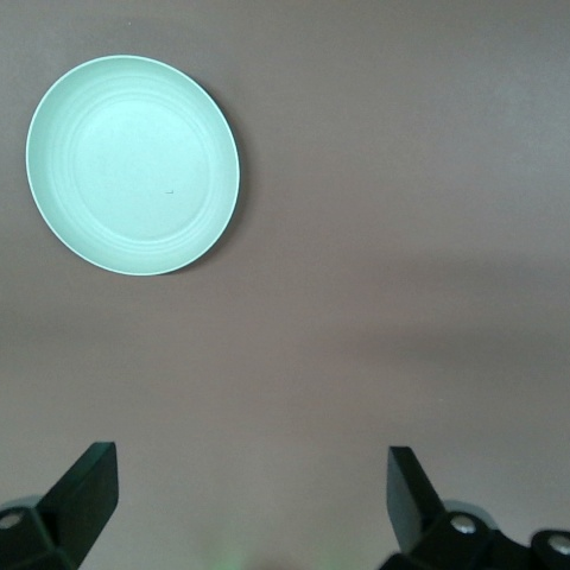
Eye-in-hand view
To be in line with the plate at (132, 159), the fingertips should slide 0.15 metres left.
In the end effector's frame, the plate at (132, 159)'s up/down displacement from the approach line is 0.16 metres up.
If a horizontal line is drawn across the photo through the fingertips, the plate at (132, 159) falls above it.
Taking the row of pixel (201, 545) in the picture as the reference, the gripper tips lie above it.
